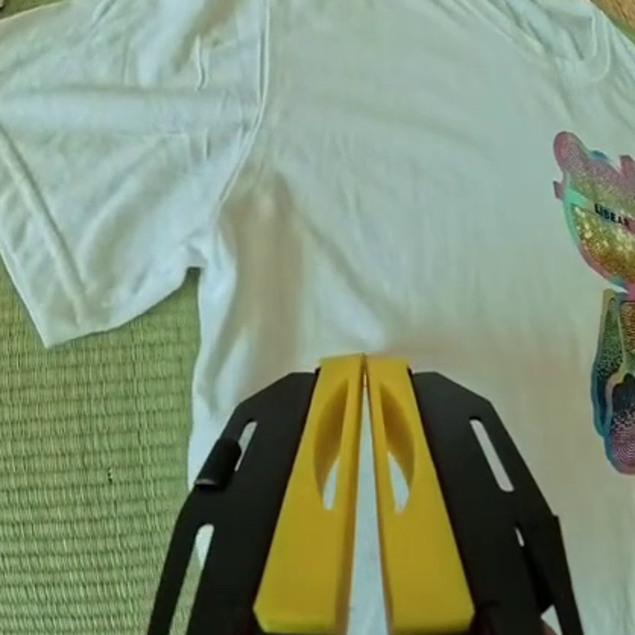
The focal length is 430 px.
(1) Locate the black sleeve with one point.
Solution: no black sleeve in this image
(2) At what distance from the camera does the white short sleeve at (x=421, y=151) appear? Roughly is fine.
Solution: 294 millimeters
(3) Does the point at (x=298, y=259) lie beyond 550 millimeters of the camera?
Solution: no
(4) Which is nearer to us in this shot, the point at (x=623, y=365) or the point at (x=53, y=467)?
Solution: the point at (x=53, y=467)
